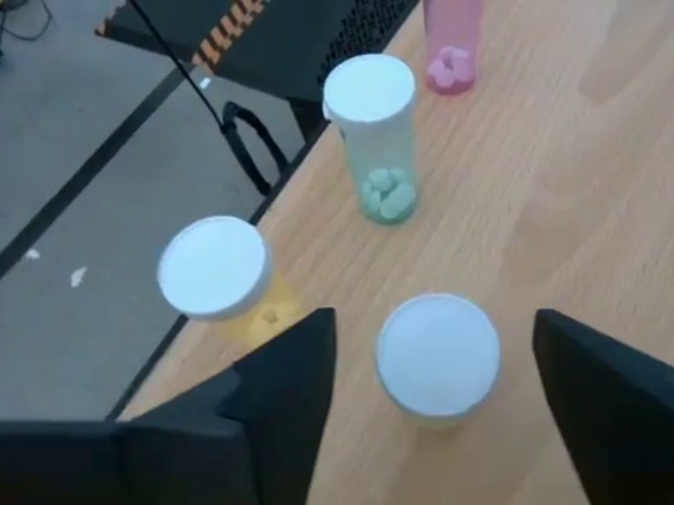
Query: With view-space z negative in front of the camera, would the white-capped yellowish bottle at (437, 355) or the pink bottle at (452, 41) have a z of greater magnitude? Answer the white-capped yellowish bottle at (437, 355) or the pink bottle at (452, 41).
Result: The pink bottle
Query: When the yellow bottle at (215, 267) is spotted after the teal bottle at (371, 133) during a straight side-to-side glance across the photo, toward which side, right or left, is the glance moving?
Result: Left
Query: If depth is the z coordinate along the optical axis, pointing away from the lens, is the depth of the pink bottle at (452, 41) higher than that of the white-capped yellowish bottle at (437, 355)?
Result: Yes
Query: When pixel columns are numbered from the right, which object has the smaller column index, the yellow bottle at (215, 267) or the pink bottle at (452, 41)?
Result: The pink bottle
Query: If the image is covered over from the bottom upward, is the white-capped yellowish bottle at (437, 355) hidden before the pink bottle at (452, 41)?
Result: Yes
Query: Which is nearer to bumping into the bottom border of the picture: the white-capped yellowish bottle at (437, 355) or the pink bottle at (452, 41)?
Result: The white-capped yellowish bottle
